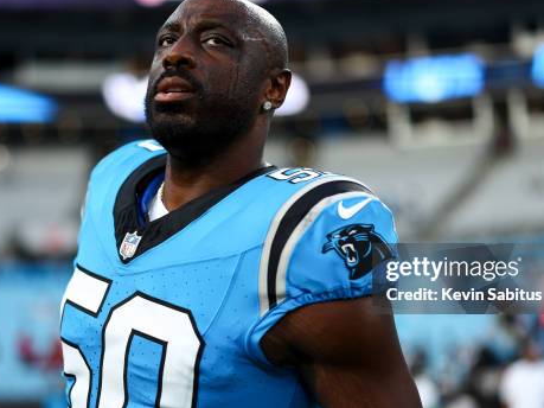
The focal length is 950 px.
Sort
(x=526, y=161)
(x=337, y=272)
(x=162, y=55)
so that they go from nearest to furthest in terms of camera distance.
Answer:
1. (x=337, y=272)
2. (x=162, y=55)
3. (x=526, y=161)

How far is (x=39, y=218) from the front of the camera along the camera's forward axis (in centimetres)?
2482

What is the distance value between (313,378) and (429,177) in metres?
22.1

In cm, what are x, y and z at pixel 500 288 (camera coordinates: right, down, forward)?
(44, 16, 182)

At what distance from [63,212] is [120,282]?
938 inches

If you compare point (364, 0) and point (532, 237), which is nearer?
point (532, 237)

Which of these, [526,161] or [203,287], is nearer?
[203,287]

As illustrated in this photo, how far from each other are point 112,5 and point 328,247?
24899 mm

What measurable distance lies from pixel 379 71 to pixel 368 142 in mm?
2166

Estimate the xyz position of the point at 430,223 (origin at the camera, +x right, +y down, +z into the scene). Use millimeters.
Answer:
(3677, 453, 21820)

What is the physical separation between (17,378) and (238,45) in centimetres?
1468

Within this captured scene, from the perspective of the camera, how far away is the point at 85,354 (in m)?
1.90

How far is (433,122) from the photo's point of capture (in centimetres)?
2499

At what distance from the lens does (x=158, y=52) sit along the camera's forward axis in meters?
2.01

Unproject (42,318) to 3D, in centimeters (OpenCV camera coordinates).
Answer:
(-438, 218, 1825)

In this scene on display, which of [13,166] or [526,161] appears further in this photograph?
[13,166]

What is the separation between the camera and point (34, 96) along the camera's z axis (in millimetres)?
25830

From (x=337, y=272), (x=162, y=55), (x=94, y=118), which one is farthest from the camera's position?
(x=94, y=118)

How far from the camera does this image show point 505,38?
24778 millimetres

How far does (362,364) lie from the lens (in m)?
1.68

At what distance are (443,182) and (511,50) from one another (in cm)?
378

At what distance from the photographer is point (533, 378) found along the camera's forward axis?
7.34 metres

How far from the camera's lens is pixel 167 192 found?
6.77ft
